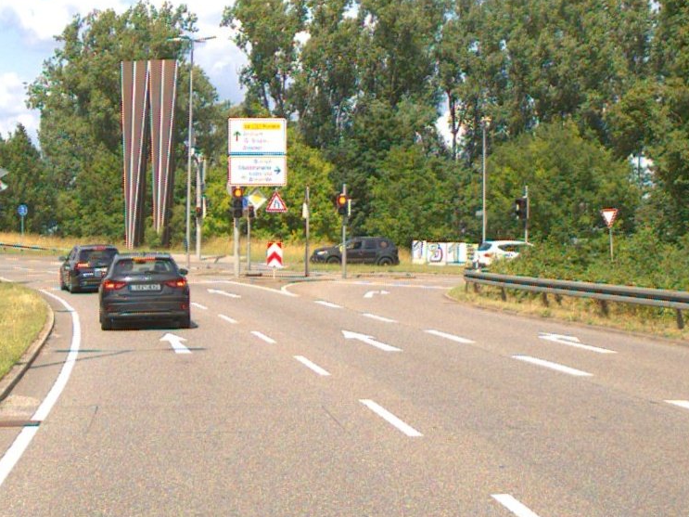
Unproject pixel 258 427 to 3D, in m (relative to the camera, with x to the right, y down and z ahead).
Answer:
(-0.75, 1.40, 13.03)

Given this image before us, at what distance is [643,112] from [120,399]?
3542 cm

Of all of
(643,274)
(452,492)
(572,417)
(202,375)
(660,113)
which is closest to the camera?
(452,492)

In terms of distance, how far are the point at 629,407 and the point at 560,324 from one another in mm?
15670

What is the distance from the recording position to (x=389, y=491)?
9660 mm

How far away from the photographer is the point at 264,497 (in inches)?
370

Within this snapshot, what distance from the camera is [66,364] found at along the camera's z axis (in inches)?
779

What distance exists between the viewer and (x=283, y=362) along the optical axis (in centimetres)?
2015

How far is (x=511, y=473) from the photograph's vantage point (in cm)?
1043

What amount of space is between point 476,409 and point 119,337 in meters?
12.4

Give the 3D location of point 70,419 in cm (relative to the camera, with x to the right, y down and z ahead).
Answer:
(-249, 140, 1349)

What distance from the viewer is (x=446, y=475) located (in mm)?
10323

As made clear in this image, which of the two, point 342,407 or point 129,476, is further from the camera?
point 342,407

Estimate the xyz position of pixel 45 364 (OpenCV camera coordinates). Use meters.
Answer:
(-3.99, 1.35, 19.79)

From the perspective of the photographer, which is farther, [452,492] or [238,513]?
[452,492]

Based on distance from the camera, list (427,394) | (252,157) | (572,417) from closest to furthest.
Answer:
1. (572,417)
2. (427,394)
3. (252,157)

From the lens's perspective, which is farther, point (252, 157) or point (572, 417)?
point (252, 157)

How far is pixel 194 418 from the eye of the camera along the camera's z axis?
13663 millimetres

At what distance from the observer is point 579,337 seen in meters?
25.9

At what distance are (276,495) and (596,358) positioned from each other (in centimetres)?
1267

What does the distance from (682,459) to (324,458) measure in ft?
8.68

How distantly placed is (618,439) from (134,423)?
415 centimetres

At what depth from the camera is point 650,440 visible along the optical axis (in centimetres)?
1239
